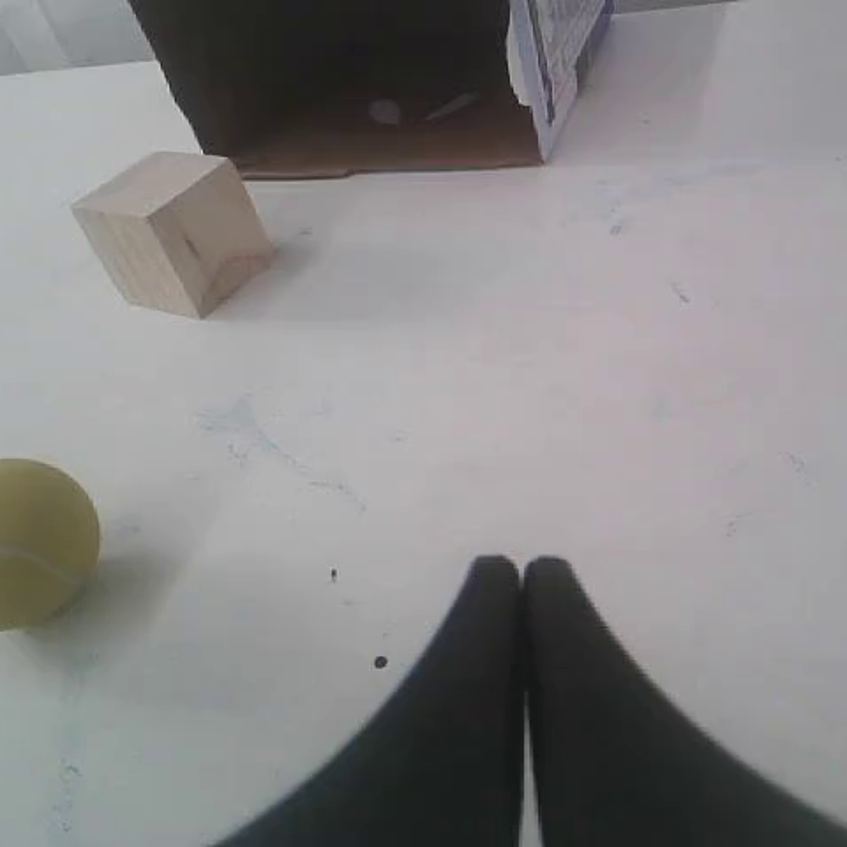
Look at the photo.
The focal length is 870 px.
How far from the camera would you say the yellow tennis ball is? 28.1 cm
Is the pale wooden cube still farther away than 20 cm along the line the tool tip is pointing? Yes
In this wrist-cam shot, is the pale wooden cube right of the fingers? No
